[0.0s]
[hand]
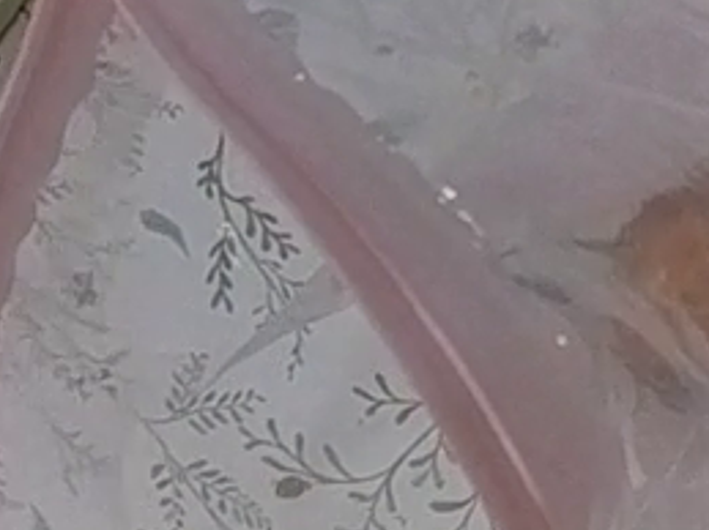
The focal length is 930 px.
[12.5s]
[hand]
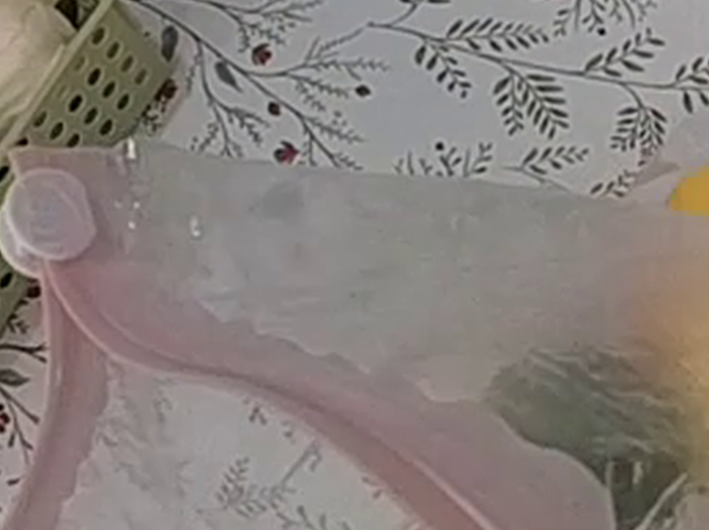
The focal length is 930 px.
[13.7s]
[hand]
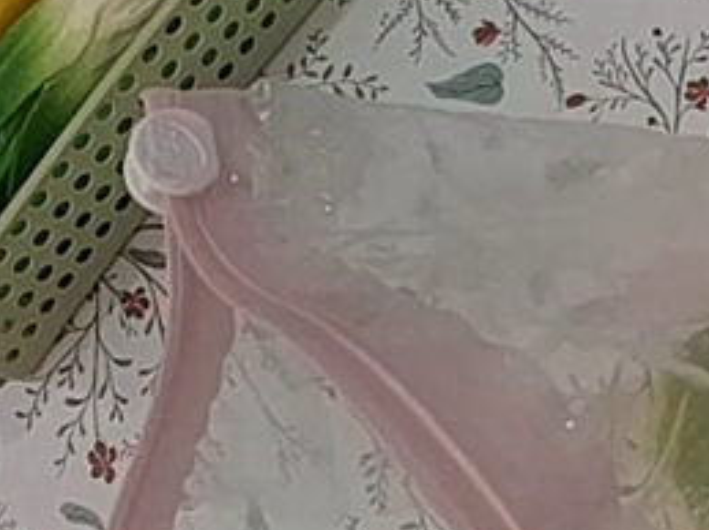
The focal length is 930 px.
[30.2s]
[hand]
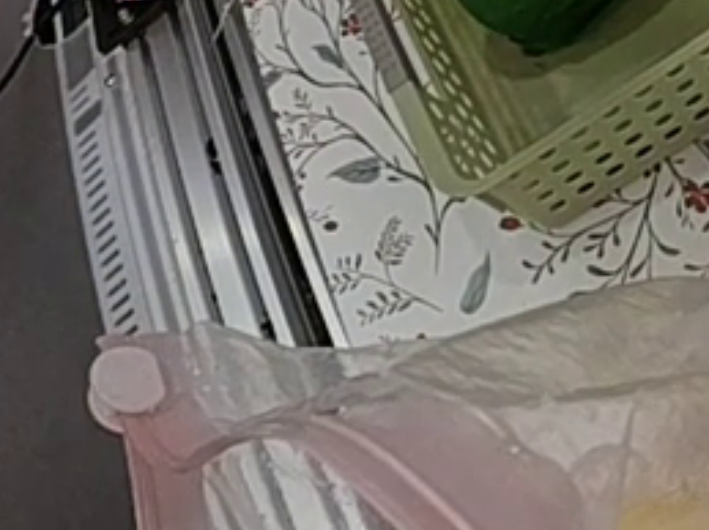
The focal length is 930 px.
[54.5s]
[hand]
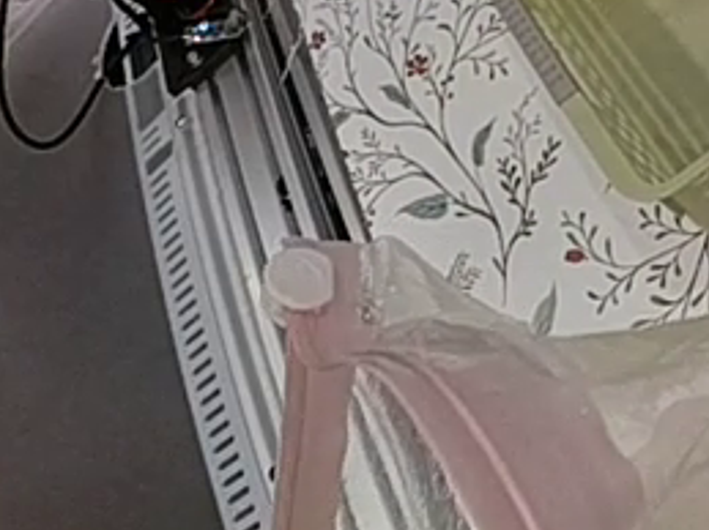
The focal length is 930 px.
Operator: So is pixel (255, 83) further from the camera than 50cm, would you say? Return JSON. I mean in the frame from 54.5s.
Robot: {"value": true}
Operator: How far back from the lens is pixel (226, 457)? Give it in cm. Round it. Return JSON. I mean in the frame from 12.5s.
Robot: {"value_cm": 42}
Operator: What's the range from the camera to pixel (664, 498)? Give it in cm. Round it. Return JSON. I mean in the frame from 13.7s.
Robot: {"value_cm": 27}
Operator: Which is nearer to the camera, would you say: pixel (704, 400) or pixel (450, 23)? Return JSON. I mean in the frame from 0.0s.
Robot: {"value": "pixel (704, 400)"}
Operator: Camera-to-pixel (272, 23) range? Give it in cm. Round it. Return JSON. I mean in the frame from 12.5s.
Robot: {"value_cm": 46}
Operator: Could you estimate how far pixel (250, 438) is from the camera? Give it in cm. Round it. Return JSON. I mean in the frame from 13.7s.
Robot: {"value_cm": 38}
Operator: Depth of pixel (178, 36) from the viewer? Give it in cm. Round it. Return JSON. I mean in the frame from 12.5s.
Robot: {"value_cm": 47}
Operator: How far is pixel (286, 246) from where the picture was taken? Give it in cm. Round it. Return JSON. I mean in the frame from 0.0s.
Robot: {"value_cm": 32}
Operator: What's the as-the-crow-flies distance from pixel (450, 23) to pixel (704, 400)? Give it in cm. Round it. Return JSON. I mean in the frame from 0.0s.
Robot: {"value_cm": 15}
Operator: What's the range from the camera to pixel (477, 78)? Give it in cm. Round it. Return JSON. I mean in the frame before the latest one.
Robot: {"value_cm": 46}
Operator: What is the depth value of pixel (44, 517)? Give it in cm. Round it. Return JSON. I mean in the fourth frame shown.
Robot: {"value_cm": 56}
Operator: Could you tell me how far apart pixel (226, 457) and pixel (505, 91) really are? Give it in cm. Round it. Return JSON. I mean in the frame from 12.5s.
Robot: {"value_cm": 21}
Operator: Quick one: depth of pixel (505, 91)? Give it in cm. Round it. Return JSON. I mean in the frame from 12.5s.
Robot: {"value_cm": 42}
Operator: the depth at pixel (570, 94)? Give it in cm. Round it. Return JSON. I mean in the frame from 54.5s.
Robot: {"value_cm": 37}
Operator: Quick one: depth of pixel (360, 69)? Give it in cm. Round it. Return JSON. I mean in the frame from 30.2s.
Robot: {"value_cm": 51}
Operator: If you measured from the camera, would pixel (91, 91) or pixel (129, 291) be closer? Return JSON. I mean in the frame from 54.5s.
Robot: {"value": "pixel (129, 291)"}
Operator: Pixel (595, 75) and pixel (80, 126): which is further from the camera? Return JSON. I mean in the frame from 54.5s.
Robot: {"value": "pixel (80, 126)"}
